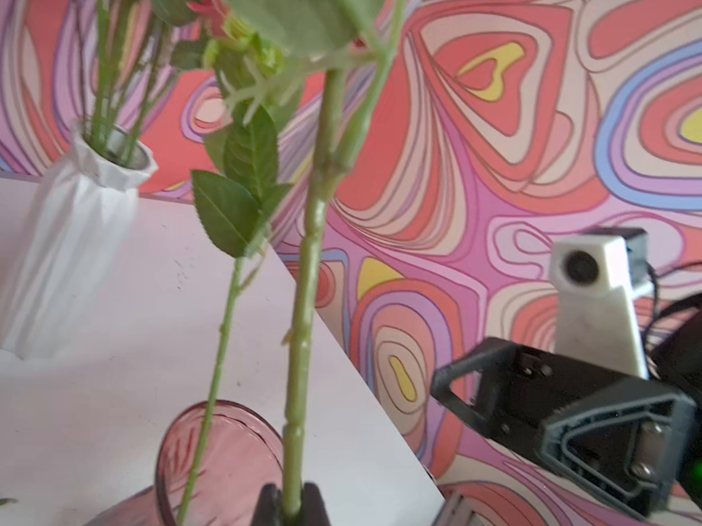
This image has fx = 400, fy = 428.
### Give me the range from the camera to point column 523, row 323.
75.0 cm

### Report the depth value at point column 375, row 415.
76.3 cm

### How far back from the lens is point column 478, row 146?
78.7 cm

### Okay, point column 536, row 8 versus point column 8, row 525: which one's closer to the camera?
point column 8, row 525

